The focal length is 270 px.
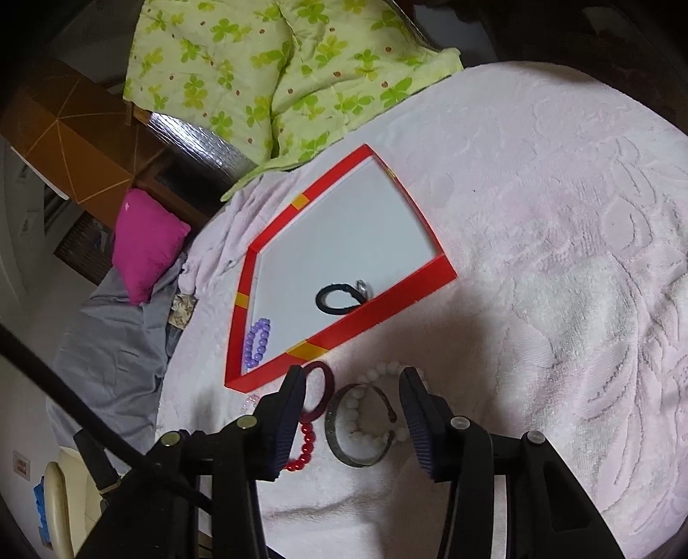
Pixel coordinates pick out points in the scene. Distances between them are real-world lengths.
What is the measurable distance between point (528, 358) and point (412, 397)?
88 mm

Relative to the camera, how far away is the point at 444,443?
0.067m

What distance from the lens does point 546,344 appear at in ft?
0.399

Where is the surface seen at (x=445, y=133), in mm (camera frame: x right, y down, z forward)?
(129, -226, 284)

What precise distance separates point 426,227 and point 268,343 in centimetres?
21.2

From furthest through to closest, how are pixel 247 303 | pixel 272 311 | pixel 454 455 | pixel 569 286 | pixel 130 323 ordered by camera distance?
pixel 130 323
pixel 247 303
pixel 272 311
pixel 569 286
pixel 454 455

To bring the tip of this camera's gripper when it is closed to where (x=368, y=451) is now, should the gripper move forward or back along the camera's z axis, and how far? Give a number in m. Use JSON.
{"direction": "forward", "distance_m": 0.034}

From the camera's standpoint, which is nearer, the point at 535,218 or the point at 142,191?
the point at 535,218

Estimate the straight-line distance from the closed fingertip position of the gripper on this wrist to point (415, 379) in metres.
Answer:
0.041

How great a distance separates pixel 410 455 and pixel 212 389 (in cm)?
33.3

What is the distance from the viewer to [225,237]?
0.600 meters

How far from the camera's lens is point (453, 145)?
26.2 cm

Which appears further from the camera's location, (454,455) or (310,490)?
(310,490)

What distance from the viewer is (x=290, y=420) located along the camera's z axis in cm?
8.9

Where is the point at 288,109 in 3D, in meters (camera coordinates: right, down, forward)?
(-0.191, -0.611, 0.657)

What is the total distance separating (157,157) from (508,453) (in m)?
1.273

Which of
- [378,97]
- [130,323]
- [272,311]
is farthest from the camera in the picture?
[130,323]

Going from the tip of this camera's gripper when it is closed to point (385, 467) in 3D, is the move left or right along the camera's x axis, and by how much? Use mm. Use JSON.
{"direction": "right", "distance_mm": 23}

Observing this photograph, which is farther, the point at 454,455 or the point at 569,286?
the point at 569,286

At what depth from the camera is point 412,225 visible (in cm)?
23.5

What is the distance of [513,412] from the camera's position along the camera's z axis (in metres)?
0.117

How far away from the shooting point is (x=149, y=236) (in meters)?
0.711

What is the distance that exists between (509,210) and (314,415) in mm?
236

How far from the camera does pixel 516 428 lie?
0.112m

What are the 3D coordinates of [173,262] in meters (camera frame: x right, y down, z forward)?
(-0.626, -0.146, 0.784)

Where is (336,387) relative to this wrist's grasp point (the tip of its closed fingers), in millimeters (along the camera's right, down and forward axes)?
(-11, 32, 79)

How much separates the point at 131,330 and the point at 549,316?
1053 millimetres
